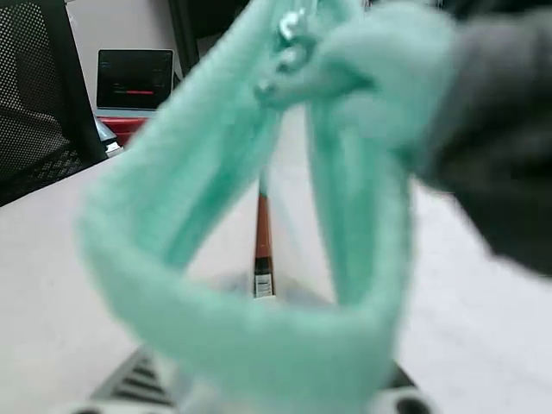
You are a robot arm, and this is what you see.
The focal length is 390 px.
Input: More than 2 metres between the camera and the spot at [129, 55]? Yes or no?
Output: No.
Input: Check: the spot at [30, 365] nearer than 0.6 metres to camera? Yes or no?
Output: Yes.
Input: Distance of the spot at [504, 392] from the lens in m?
Output: 0.234
Input: How do the spot at [404, 348] and the spot at [310, 215] compare, which is closer to the camera?
Output: spot at [404, 348]
Input: the depth at the spot at [43, 122] in m?
Output: 0.532
